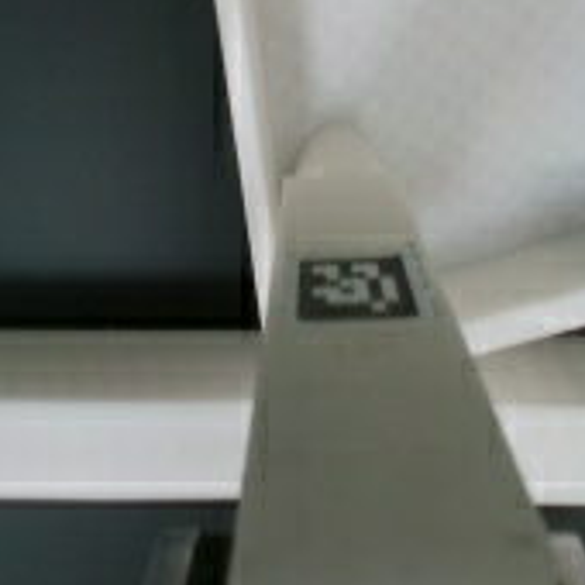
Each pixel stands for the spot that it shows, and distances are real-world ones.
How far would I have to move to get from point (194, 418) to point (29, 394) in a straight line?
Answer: around 5.1 cm
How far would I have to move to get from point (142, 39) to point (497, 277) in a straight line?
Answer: around 12.5 cm
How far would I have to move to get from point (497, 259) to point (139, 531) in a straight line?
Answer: around 14.8 cm
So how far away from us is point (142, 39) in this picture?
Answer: around 18.0 cm
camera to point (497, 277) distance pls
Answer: around 18.1 cm
